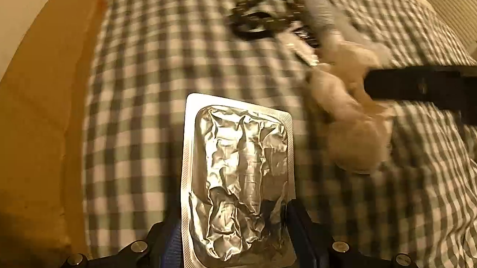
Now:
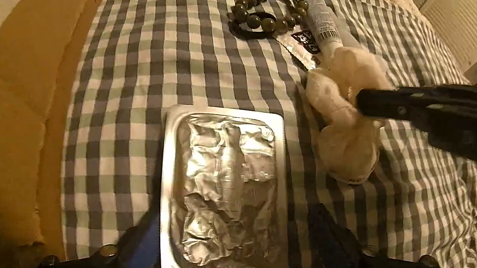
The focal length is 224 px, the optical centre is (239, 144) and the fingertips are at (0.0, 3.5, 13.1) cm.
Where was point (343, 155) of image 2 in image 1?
[351, 145]
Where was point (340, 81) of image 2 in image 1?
[342, 73]
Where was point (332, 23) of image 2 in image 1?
[331, 16]
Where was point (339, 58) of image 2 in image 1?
[340, 50]
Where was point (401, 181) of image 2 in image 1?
[410, 166]
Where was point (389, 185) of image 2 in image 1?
[397, 172]
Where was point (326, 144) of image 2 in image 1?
[334, 135]
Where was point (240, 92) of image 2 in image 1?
[247, 92]
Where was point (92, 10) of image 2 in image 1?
[97, 26]
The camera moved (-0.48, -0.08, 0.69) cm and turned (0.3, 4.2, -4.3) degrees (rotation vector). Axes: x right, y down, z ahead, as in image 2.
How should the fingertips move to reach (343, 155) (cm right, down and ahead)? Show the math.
Same point in image 1: (351, 145)
Lens distortion: too large to triangulate
Depth ≈ 13.6 cm
Right of the camera ≈ 6.8 cm
Down from the camera ≈ 0.8 cm
From the fingertips = (right, down, depth) − fingertips = (6.8, 0.8, 13.6) − (0.0, 3.5, 13.1) = (6.8, -2.7, 0.5) cm
Between the fingers? no
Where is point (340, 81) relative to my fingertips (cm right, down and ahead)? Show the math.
Same point in image 1: (342, 73)
Lens distortion: too large to triangulate
Depth ≈ 15.0 cm
Right of the camera ≈ 7.5 cm
Down from the camera ≈ -4.7 cm
From the fingertips = (right, down, depth) − fingertips = (7.5, -4.7, 15.0) − (0.0, 3.5, 13.1) = (7.5, -8.2, 1.9) cm
Between the fingers? no
